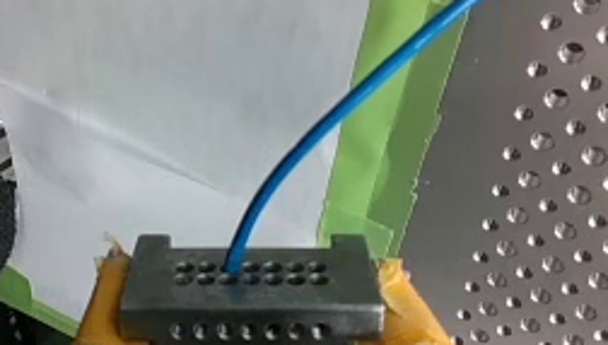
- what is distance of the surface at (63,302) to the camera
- 57.2 cm
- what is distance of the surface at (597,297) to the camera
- 33.8 cm
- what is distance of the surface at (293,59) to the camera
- 34.6 cm
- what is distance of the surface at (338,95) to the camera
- 34.3 cm
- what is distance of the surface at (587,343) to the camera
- 35.3 cm
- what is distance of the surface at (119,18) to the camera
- 39.6 cm
